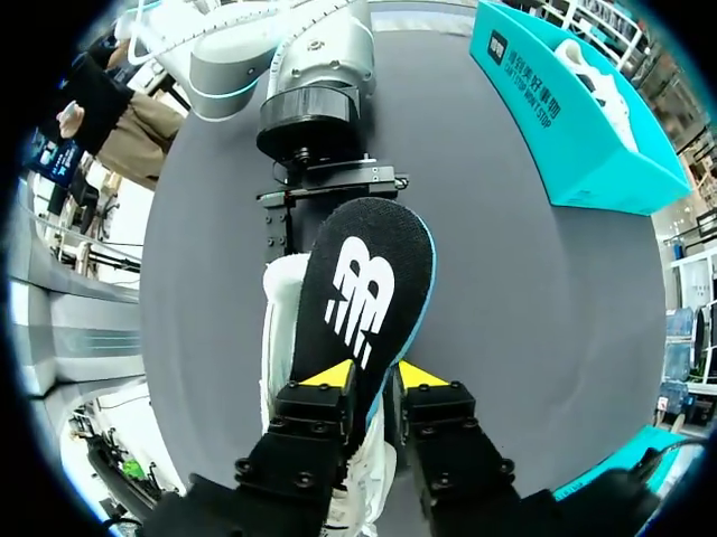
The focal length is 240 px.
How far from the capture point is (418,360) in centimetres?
21.1

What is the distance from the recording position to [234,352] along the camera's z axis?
22.9 centimetres

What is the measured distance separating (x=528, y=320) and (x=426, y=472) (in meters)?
0.214

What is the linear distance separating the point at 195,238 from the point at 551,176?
1.552 feet

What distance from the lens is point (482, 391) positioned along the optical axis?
19.9 centimetres

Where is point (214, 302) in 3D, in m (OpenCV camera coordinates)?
(-0.200, 0.034, 0.240)

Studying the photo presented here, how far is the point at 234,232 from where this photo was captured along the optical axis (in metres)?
0.251

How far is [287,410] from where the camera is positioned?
2.93 inches

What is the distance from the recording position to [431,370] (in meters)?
0.208

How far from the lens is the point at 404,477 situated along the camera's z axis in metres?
0.190

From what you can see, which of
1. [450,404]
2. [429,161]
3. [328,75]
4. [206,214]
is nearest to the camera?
[450,404]

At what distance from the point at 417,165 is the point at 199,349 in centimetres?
35.5

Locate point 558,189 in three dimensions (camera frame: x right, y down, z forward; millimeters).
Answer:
(212, -100, 199)

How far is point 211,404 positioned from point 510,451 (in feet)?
1.245

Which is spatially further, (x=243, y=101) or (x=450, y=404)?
(x=243, y=101)

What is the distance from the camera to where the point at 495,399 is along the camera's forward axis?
0.196 metres

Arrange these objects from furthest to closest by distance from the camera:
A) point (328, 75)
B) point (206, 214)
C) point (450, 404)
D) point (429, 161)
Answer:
point (206, 214), point (429, 161), point (328, 75), point (450, 404)

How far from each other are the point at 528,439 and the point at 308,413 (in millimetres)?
268

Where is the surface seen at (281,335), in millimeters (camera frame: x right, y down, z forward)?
(-65, 41, 149)

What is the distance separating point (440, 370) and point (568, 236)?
0.724ft

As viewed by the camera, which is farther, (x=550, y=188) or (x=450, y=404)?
(x=550, y=188)

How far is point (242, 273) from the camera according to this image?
0.241 metres

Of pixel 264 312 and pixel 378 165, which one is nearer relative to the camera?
pixel 378 165
